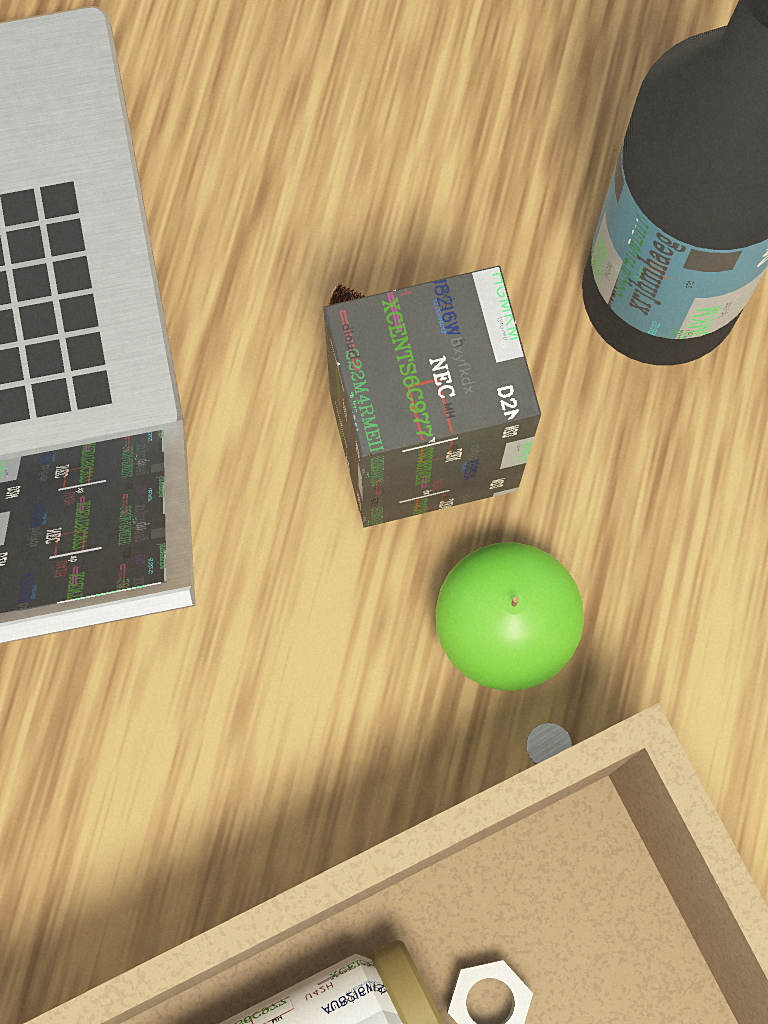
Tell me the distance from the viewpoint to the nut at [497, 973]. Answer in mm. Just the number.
808

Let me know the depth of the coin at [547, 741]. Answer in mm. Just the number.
848

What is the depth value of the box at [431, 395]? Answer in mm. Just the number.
753

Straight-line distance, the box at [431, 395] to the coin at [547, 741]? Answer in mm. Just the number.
185

